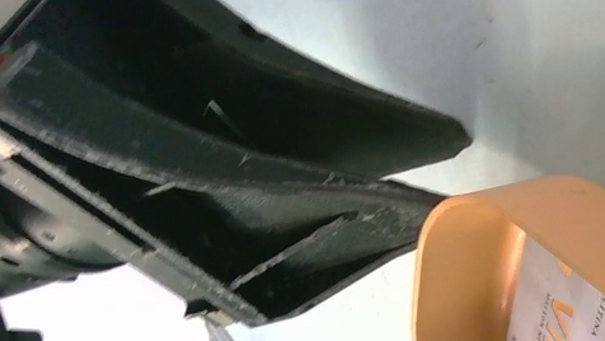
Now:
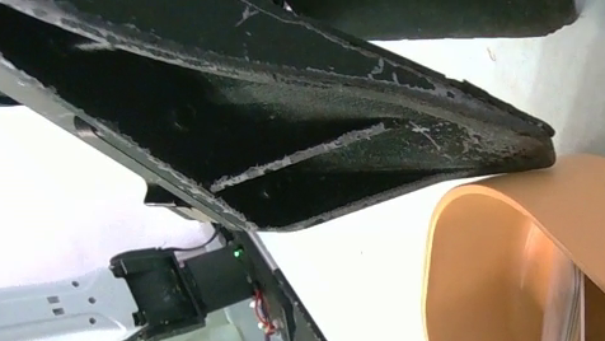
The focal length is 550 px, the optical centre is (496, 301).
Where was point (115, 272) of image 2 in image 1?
out of view
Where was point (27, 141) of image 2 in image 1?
out of view
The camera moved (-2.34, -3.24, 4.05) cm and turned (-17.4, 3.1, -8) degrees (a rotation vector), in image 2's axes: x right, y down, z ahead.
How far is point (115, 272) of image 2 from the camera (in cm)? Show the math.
In image 1: out of view, so can't triangulate
Depth ≈ 50.6 cm
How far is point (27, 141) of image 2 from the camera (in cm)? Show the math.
In image 1: out of view, so can't triangulate
Depth ≈ 66.8 cm
